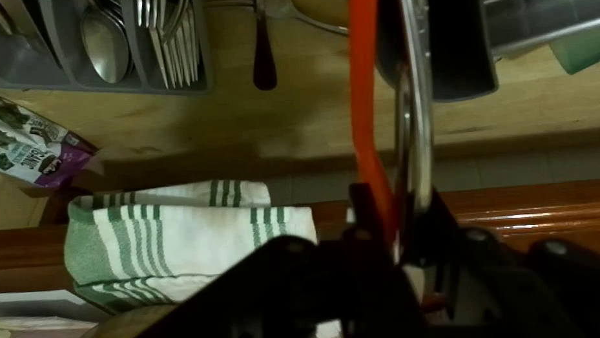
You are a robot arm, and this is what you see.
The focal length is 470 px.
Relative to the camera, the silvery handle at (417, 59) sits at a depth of 12.7 centimeters.
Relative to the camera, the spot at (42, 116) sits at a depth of 52.1 centimeters.
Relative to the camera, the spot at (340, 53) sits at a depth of 43.5 centimeters.
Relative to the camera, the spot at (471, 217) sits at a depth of 37.6 centimeters.
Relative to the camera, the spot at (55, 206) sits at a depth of 52.0 centimeters.
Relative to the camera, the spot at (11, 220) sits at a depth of 77.8 centimeters.
